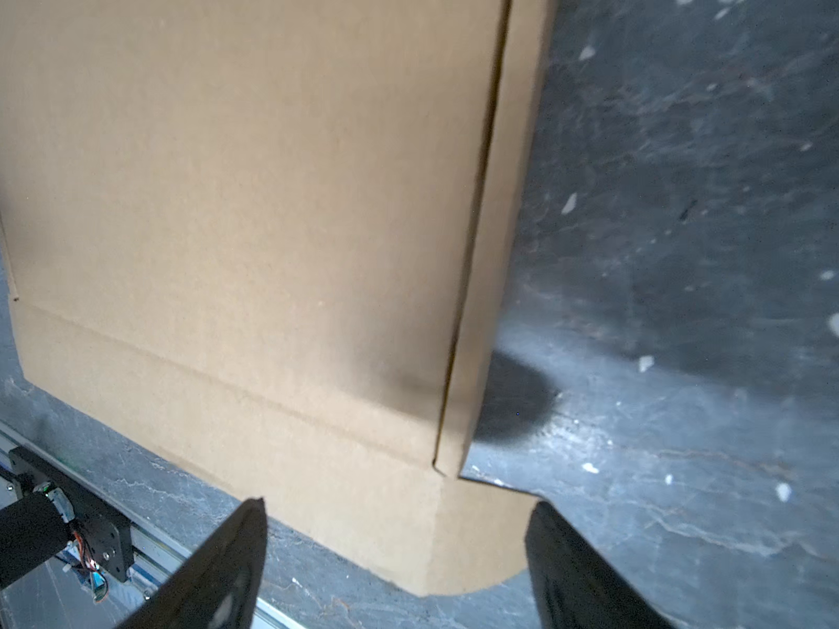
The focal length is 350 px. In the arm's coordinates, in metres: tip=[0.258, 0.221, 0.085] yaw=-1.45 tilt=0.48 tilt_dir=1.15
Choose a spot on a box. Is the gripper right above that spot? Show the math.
Box: at (241, 190)
Spot straight below the gripper: (435, 459)
Offset right in the picture ≈ -0.070 m
Offset up in the picture ≈ 0.082 m
Picture right, in the arm's axes = (cos(yaw), sin(yaw)) = (cos(-1.45), sin(-1.45)) = (0.121, -0.993)
Picture up, in the arm's axes = (-sin(yaw), cos(yaw)) = (0.993, 0.121)
Move = offset right * picture right + offset up * picture up = -0.070 * (0.121, -0.993) + 0.082 * (0.993, 0.121) = (0.073, 0.079) m
New position = tip + move = (0.258, 0.221) + (0.073, 0.079) = (0.331, 0.300) m
Distance to move = sqrt(0.073^2 + 0.079^2) = 0.108 m
Lined up (within 0.02 m)? 0.108 >= 0.02, so no
